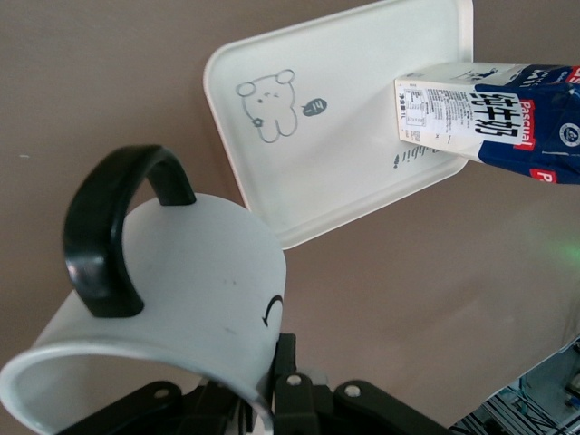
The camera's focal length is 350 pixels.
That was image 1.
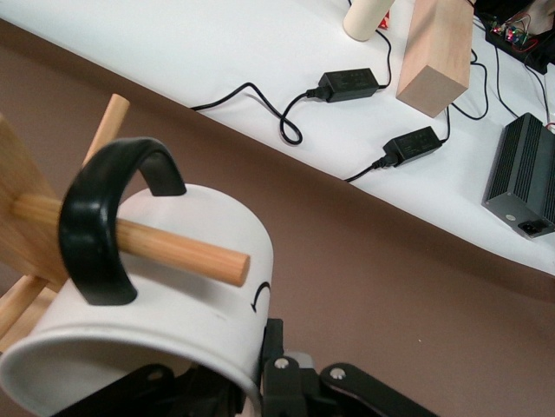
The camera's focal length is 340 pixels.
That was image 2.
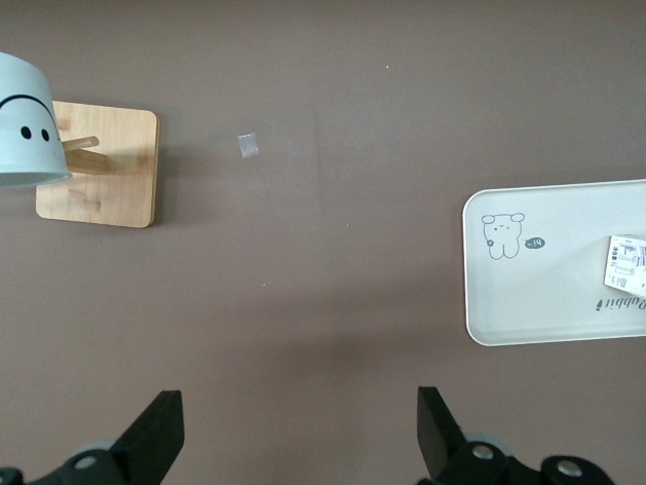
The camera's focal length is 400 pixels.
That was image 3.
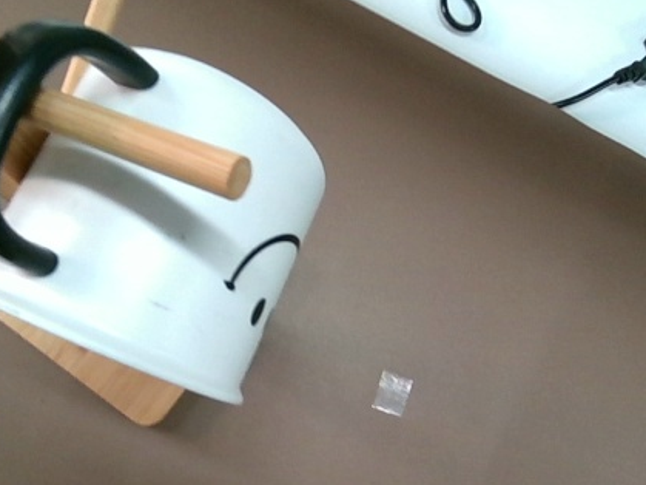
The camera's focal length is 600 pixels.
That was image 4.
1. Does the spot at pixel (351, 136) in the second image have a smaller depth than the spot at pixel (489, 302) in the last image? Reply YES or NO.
NO
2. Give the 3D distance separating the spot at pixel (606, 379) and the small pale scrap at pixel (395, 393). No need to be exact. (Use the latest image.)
176 mm
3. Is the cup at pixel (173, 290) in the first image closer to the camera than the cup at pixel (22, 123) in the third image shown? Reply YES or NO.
YES
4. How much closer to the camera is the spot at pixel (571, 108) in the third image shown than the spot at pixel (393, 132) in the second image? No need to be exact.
99 mm
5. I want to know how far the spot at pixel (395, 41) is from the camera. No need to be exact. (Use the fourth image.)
516 mm
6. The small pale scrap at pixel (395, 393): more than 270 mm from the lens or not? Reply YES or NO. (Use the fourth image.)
YES
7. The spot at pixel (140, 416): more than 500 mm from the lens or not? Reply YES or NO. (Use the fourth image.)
NO
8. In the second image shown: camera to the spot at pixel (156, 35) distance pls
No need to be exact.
533 mm
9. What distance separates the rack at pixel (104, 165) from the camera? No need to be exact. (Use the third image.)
536 mm
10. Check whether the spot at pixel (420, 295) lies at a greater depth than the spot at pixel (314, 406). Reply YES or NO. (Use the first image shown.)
YES
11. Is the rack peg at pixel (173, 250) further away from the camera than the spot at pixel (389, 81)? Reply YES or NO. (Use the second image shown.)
NO
